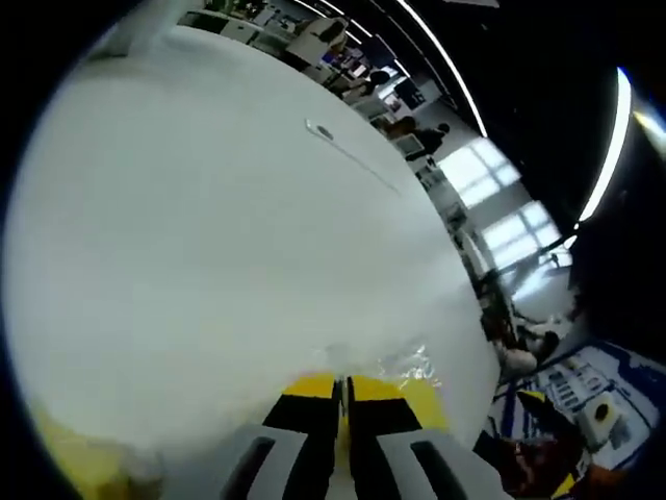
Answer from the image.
| closer one (pixel <517, 297>, pixel <498, 328>) | Pixel <498, 328> |
| 3D distance between pixel <433, 118> and pixel <272, 90> | 6092 mm |
| d_depth(pixel <317, 170>, pixel <310, 198>) | 41 mm |
| Euclidean pixel <317, 170>–pixel <498, 328> | 736 mm |
| pixel <272, 90> observed depth | 301 mm |
| pixel <433, 118> range from camera | 4447 mm |
